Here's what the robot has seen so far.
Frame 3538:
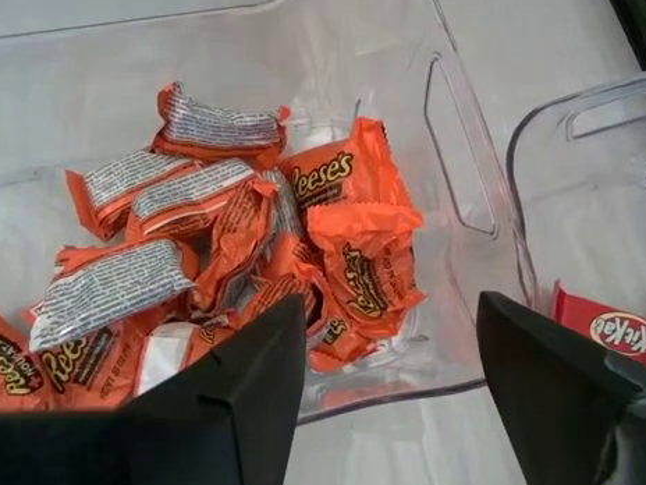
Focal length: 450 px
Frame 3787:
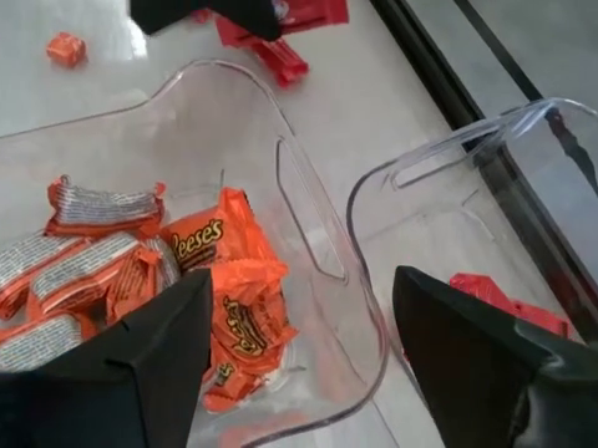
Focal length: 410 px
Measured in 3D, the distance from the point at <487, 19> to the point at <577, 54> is 40.8cm.
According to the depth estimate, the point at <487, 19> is 178.6cm from the camera.
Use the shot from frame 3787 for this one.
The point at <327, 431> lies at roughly 23.8cm from the camera.
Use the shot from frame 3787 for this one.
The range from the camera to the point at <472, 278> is 27.2cm.
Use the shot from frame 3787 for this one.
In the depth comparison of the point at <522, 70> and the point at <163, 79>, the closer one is the point at <163, 79>.
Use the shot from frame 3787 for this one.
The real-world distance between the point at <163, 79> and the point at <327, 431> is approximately 27.8cm.
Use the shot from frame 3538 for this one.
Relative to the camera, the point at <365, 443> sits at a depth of 22.3cm.
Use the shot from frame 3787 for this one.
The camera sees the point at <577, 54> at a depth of 180.4cm.
